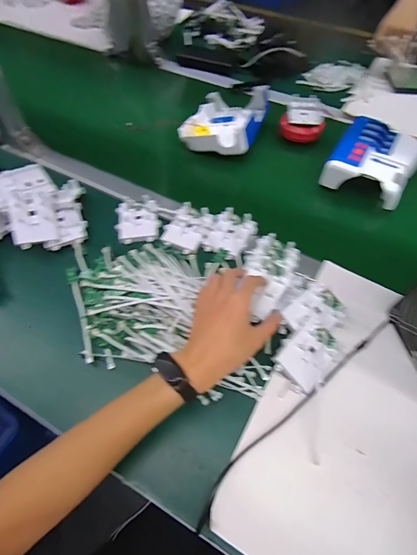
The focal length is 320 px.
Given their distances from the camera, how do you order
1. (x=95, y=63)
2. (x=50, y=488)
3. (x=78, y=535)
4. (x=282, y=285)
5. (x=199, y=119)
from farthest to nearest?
(x=95, y=63) → (x=199, y=119) → (x=78, y=535) → (x=282, y=285) → (x=50, y=488)

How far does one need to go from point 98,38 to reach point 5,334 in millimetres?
980

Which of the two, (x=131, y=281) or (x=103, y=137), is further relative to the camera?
(x=103, y=137)

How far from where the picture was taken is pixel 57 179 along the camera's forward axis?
542 mm

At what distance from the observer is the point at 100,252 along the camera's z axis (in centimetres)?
51.2

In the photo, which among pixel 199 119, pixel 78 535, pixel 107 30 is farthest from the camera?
pixel 107 30

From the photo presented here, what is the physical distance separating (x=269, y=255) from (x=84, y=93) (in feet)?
2.831

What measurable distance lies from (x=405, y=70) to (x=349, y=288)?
24.81 inches

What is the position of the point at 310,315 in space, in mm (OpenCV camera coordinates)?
(135, 51, 429)

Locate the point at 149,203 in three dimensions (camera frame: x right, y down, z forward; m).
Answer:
(-0.103, -0.129, 0.560)

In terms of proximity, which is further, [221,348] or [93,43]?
[93,43]

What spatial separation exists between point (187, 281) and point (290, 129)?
407 millimetres

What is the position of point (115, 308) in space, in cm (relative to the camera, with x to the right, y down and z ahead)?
(-12.7, 4.2, 44.2)

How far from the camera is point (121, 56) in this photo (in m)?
0.880

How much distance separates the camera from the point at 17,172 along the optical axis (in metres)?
0.525

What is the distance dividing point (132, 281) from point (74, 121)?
80.5 cm

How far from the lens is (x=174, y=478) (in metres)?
0.359

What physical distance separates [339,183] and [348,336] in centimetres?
28.2

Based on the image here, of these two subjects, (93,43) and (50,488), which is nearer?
(50,488)

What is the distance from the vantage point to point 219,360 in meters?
0.352

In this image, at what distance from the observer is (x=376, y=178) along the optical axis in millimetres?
545

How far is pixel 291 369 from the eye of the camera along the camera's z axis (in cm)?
40.3

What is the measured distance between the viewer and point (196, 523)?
334mm
